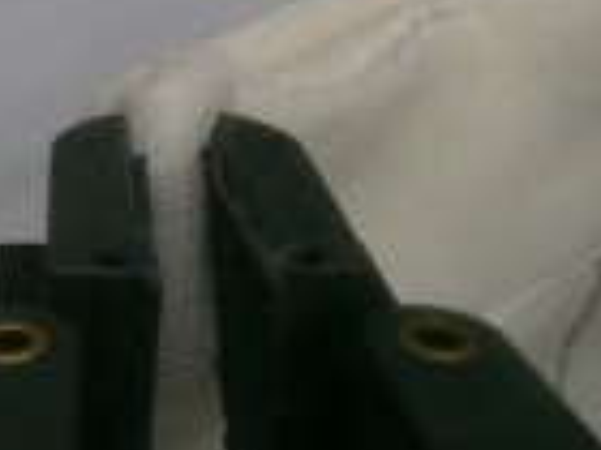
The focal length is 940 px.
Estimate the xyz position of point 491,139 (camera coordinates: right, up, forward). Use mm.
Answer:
(23, 11, 124)

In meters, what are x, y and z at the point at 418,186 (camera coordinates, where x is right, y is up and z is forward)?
(0.014, 0.005, 0.122)

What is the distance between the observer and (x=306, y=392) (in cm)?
7.6

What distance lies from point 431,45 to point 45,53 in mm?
200

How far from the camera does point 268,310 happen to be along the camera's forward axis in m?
0.076

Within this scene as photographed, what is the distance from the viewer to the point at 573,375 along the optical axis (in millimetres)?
180

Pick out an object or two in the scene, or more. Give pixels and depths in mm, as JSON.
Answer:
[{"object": "cloth", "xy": [457, 143], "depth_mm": 122}]

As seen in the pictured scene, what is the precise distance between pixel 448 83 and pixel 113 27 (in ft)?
0.684

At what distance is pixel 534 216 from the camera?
0.451 feet

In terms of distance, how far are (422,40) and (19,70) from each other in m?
0.195

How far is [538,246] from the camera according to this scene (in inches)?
5.57

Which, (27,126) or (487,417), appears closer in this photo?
(487,417)

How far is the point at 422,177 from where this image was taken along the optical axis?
122 mm

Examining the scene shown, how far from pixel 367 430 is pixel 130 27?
0.256 metres

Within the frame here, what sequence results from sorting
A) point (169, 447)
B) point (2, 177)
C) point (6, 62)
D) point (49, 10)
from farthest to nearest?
point (49, 10), point (6, 62), point (2, 177), point (169, 447)

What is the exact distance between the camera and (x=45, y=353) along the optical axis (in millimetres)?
66

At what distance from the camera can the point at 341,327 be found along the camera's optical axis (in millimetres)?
75

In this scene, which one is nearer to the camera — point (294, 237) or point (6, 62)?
point (294, 237)
